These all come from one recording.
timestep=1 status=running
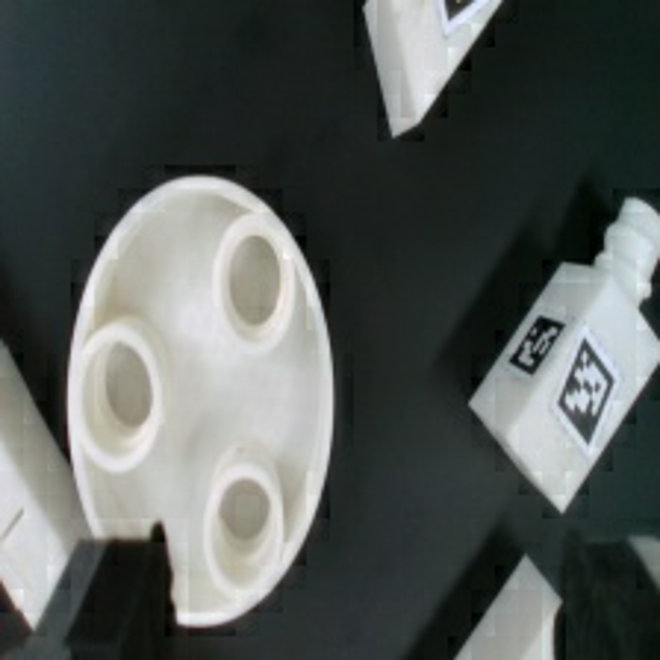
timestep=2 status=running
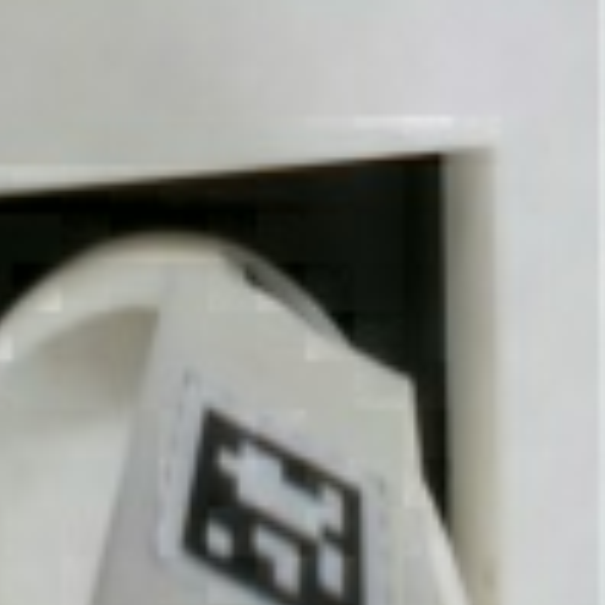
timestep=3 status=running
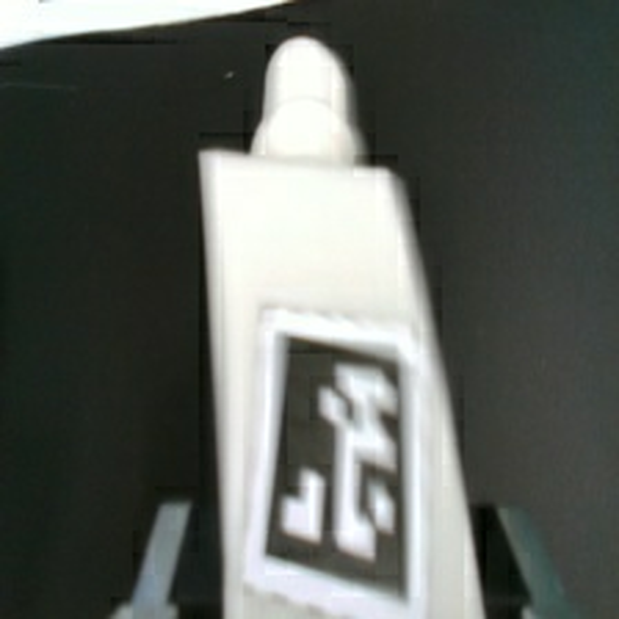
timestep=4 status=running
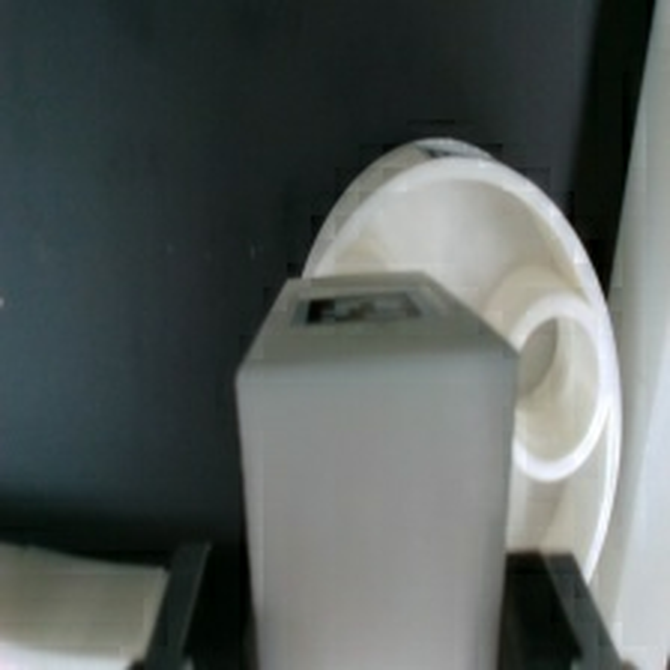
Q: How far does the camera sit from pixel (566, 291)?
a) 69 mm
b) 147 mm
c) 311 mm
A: b) 147 mm
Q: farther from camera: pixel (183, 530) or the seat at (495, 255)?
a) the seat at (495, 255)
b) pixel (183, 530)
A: b) pixel (183, 530)
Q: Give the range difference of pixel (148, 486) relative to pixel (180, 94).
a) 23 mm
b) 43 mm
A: a) 23 mm
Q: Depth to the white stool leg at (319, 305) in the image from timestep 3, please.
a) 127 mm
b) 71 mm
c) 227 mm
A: b) 71 mm
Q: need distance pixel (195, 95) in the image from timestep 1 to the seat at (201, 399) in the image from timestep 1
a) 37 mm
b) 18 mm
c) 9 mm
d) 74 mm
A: d) 74 mm
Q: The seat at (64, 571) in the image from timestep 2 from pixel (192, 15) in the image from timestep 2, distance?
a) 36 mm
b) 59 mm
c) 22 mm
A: b) 59 mm
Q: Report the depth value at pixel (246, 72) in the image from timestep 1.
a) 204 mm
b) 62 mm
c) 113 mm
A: a) 204 mm
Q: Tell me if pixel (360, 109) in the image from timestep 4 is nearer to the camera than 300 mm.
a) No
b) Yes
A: b) Yes
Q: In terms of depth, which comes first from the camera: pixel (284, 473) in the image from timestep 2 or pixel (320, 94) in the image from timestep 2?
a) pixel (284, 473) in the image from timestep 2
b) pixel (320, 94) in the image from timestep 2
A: a) pixel (284, 473) in the image from timestep 2
